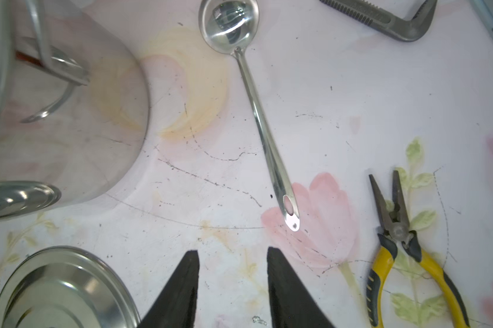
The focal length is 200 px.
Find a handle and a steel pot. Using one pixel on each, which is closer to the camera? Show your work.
Handle: pixel (277, 171), depth ≈ 24.9 cm
Steel pot: pixel (49, 98), depth ≈ 14.8 cm
Compare the depths: 14.8 < 24.9
Closer to the camera: steel pot
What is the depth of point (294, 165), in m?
0.247
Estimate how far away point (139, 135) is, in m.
0.271
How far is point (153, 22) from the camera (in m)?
0.292
